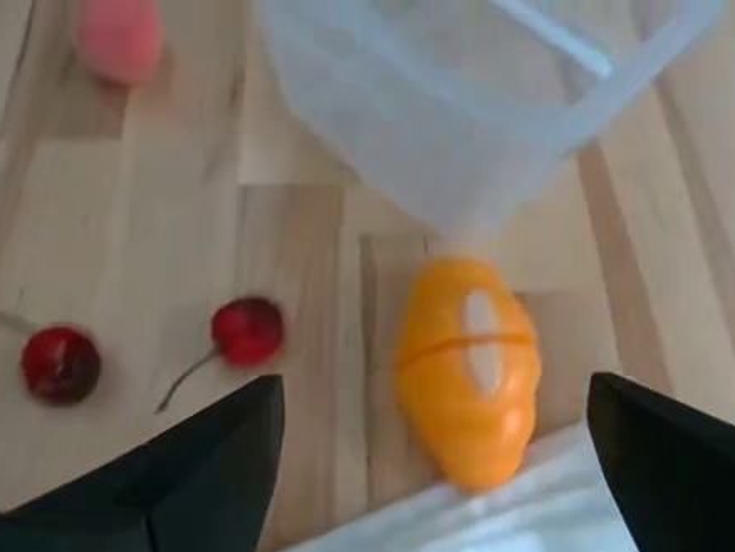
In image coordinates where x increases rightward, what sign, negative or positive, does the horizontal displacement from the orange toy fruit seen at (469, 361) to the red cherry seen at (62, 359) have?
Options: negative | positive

negative

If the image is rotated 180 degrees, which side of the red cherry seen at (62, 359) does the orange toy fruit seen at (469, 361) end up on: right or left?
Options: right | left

left

